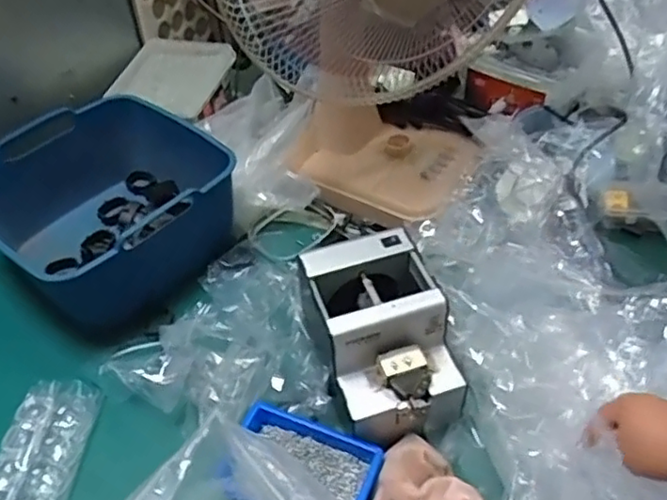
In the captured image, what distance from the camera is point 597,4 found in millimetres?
1011

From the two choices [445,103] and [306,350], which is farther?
[445,103]

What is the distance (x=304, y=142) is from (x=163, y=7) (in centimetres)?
40.2

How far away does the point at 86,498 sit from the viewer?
663 millimetres

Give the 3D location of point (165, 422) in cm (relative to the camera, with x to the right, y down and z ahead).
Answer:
(-19.0, 19.4, 71.1)

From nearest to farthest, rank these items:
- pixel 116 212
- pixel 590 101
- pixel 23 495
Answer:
pixel 23 495
pixel 116 212
pixel 590 101

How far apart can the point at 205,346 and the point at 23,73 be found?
52.2 centimetres

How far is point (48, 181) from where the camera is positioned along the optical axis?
35.84 inches

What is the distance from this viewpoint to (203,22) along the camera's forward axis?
4.111 feet

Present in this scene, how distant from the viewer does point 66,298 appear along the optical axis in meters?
0.836

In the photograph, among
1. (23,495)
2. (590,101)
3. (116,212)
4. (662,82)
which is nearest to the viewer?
(23,495)

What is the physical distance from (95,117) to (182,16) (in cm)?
38.7

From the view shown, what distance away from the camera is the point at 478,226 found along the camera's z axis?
79.5cm

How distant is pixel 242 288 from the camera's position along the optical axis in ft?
2.706

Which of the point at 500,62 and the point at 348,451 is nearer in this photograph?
the point at 348,451

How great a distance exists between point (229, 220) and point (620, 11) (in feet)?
2.294

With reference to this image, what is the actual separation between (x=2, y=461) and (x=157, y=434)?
16.3cm

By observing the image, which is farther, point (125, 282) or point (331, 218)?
point (331, 218)

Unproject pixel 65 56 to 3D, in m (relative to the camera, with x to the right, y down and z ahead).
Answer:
(-0.424, -0.306, 0.997)

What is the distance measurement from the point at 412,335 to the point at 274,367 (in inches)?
6.69

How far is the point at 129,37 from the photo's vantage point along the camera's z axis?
1108 millimetres

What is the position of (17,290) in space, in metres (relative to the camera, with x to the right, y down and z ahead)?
(-0.417, 0.054, 0.831)

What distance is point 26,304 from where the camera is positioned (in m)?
0.835
